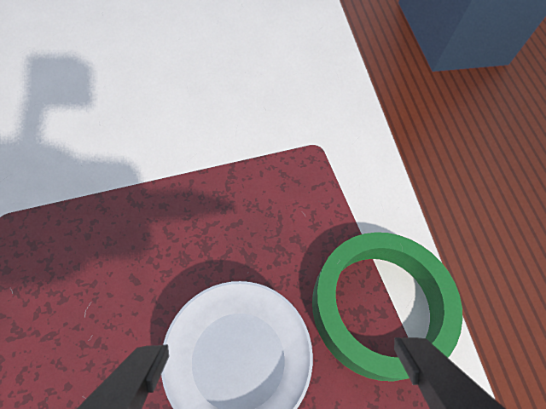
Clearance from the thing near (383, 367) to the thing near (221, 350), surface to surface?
16mm.
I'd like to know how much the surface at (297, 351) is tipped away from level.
62 deg.
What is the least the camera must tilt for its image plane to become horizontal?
28 deg.
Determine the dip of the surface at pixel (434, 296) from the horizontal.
90 deg.
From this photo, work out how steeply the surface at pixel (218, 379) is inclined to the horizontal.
0 deg.
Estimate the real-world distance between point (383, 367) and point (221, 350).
107mm.
